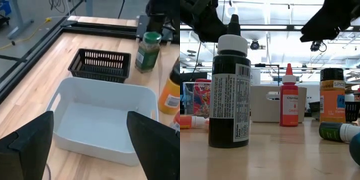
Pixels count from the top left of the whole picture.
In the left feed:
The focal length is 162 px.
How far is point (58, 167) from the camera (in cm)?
30.2
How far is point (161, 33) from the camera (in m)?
0.565
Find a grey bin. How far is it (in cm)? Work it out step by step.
Position in the image: (100, 125)
Opposite edges: (91, 156), (110, 82)
Span in pixels = sqrt((110 - 91)^2 + (156 - 82)^2) = 76 px
Real span ≈ 15.2 cm
Depth = focal length * real span / span in pixels = 162 * 15.2 / 76 = 32.4 cm
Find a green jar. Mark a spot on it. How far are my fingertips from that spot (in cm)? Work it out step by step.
Where the fingertips would meet: pixel (91, 119), depth ≈ 11.0 cm
Green jar: pixel (148, 50), depth ≈ 43.0 cm
Ahead = object depth - fingertip depth = 43.0 - 11.0 = 32.0 cm
Right of the fingertips ≈ 18.1 cm
Down from the fingertips ≈ -12.9 cm
Straight-line distance = sqrt(ahead^2 + right^2 + down^2) = sqrt(32.0^2 + 18.1^2 + (-12.9)^2) = 39.0 cm
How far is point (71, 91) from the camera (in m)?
0.379
